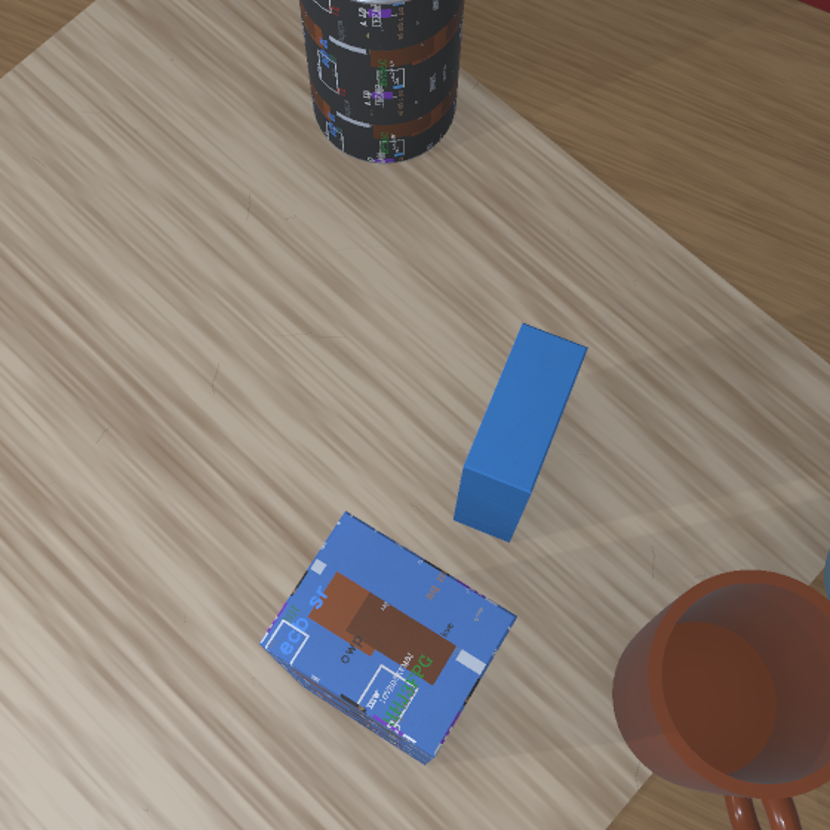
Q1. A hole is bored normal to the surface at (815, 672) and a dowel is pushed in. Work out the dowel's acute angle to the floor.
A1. around 2°

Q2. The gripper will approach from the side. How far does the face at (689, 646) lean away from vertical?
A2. around 90°

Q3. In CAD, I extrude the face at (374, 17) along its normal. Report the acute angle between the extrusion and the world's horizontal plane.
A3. around 0°

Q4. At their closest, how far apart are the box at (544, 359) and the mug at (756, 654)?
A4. around 5.9 centimetres

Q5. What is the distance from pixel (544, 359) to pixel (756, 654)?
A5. around 15.6 centimetres

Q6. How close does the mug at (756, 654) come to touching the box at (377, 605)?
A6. around 5.0 centimetres

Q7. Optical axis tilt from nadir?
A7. around 18°

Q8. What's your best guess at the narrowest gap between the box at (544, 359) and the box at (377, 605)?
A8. around 4.5 centimetres

